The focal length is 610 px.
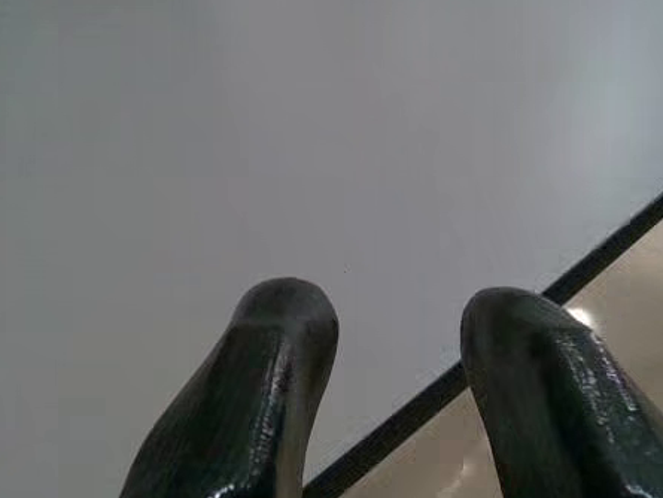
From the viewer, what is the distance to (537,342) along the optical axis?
2.91 inches

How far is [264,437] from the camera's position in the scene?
0.206 ft

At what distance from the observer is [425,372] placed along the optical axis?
188mm

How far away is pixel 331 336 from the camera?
0.333ft

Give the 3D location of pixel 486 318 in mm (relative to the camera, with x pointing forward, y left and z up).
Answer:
(93, -24, -11)

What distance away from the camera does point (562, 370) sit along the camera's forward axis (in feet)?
0.223

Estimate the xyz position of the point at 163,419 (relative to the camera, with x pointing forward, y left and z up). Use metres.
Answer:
(0.068, 0.019, -0.019)

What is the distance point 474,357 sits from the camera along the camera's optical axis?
3.79 inches

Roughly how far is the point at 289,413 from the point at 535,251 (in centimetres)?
17.9

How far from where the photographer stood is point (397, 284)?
0.729 ft

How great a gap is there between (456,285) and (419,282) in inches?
0.53

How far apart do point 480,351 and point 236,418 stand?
4.4cm

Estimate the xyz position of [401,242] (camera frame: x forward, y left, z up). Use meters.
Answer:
(0.240, -0.028, 0.003)

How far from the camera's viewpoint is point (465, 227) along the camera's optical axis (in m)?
0.243

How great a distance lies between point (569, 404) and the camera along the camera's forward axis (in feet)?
0.211

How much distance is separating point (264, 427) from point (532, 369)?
0.032m
